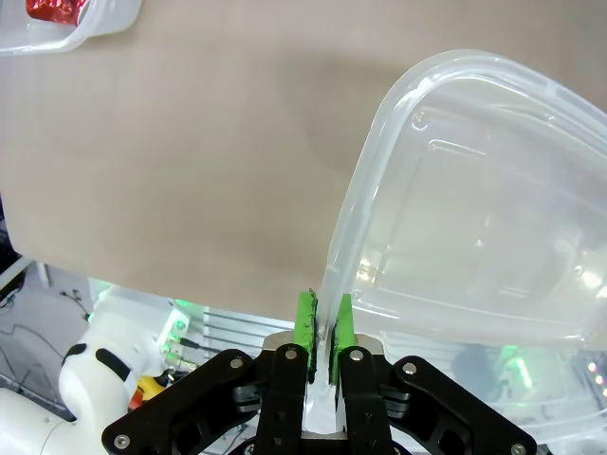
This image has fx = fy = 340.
**Say the depth of the spot at <129, 68>. In cm, please.**
27.9

**What's the range from the camera to the spot at <219, 274>? In cm, please.**
37.6

**If I drew a straight line from the spot at <129, 68> to the spot at <81, 400>, how long would it be? In cm, please.**
40.1

**What's the camera depth reading for the spot at <31, 222>? In cm, please.**
36.3

**Can you tell how far the spot at <60, 369> is from the camera? In cm, please.**
193.0

**Of the spot at <81, 400> and the spot at <354, 121>, which lies nearer to the camera?**
spot at <354, 121>

**Please report the distance between the lens and the spot at <243, 172>. In cm, please.**
32.2

